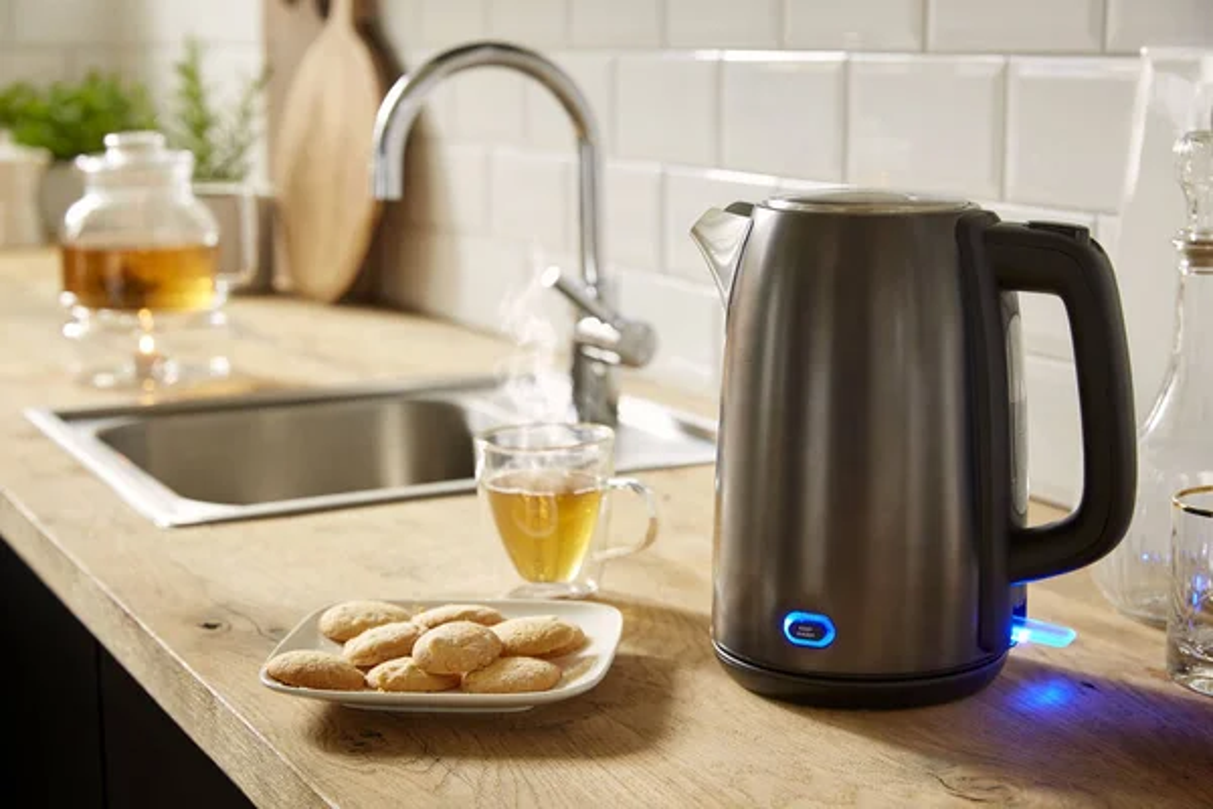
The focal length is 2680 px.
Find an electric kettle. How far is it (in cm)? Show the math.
Pixel: (894, 441)
Edges: (858, 704), (926, 199)
Size in pixels = sqrt((926 - 858)^2 + (704 - 199)^2) = 510 px
Real size ≈ 24.3 cm
Depth = focal length * real size / size in pixels = 2680 * 24.3 / 510 = 127.7 cm
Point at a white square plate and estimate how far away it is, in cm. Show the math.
Pixel: (569, 684)
Edges: (261, 680), (617, 644)
Size in pixels = sqrt((617 - 261)^2 + (680 - 644)^2) = 358 px
Real size ≈ 18.1 cm
Depth = focal length * real size / size in pixels = 2680 * 18.1 / 358 = 135.5 cm
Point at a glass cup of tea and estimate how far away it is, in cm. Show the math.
Pixel: (556, 504)
Edges: (524, 425), (591, 593)
Size in pixels = sqrt((591 - 524)^2 + (593 - 425)^2) = 181 px
Real size ≈ 10.2 cm
Depth = focal length * real size / size in pixels = 2680 * 10.2 / 181 = 151.0 cm
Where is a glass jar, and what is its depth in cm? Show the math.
Pixel: (142, 267)
Edges: (130, 132), (150, 387)
Size in pixels = sqrt((150 - 130)^2 + (387 - 132)^2) = 256 px
Real size ≈ 22.5 cm
Depth = focal length * real size / size in pixels = 2680 * 22.5 / 256 = 235.5 cm
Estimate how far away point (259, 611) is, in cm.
148.0
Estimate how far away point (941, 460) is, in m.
1.271
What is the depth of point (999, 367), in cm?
128.3
